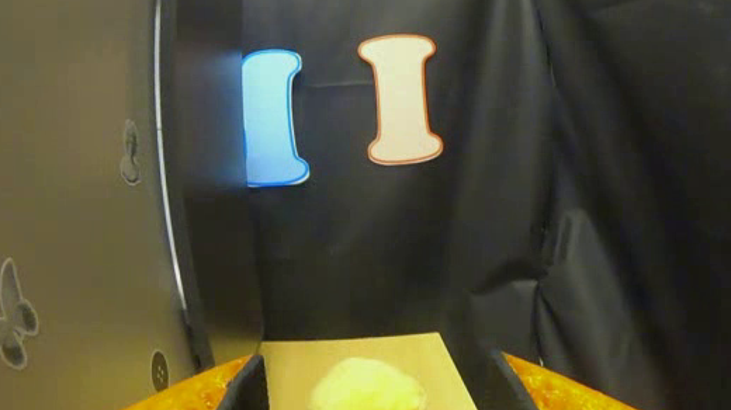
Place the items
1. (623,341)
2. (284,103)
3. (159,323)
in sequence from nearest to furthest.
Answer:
1. (159,323)
2. (623,341)
3. (284,103)

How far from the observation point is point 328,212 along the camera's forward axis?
894 mm

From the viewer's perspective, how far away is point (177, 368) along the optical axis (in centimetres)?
31.3

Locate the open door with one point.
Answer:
(37, 124)

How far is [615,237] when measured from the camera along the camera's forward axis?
0.72 m

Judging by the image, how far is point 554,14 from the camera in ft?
2.53

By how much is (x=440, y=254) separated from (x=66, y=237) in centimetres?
82.6

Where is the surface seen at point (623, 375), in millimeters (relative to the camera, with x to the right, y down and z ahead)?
(443, 347, 642)

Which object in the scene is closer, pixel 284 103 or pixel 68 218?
pixel 68 218

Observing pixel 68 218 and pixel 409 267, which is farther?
pixel 409 267

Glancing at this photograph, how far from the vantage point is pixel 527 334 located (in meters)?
0.89

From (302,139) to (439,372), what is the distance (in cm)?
54.6

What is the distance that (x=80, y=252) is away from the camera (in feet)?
0.66

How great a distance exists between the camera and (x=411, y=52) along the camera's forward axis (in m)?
0.87

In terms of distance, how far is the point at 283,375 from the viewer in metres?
0.69

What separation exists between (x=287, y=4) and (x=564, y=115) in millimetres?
615

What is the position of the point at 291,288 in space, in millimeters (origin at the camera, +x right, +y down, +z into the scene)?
(-151, 196, 905)

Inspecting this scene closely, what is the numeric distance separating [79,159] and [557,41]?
85.6 cm
